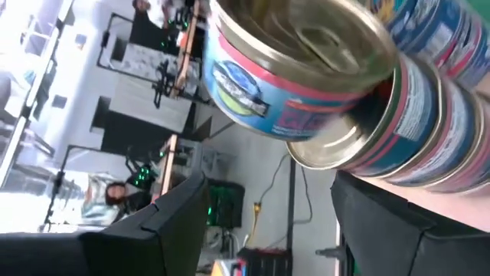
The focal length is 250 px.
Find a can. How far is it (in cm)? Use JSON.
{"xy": [441, 156], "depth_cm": 14.4}
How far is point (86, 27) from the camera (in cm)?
379.5
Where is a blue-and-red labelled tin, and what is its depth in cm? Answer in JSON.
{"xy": [399, 144], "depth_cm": 12.9}
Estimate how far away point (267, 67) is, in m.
0.09
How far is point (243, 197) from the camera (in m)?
2.96
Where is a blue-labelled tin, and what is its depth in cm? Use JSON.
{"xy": [434, 42], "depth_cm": 18.5}
